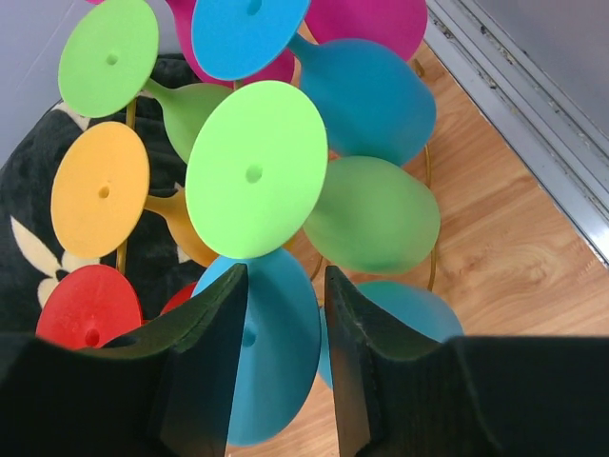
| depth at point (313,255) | 518 mm |
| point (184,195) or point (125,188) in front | point (125,188) |
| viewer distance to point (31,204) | 445 mm |
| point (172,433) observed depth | 67 mm |
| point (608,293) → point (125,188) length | 421 mm |
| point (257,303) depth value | 145 mm |
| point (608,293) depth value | 347 mm |
